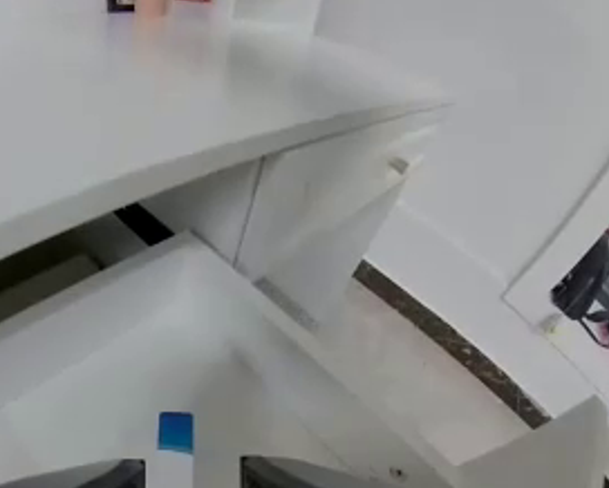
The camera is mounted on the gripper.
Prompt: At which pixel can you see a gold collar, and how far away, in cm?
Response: This image doesn't seem to have a gold collar in it.

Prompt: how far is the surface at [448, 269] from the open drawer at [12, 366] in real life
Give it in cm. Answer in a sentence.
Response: That's roughly 120.0 centimetres.

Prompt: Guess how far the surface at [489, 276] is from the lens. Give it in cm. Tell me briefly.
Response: 108.4 centimetres or so.

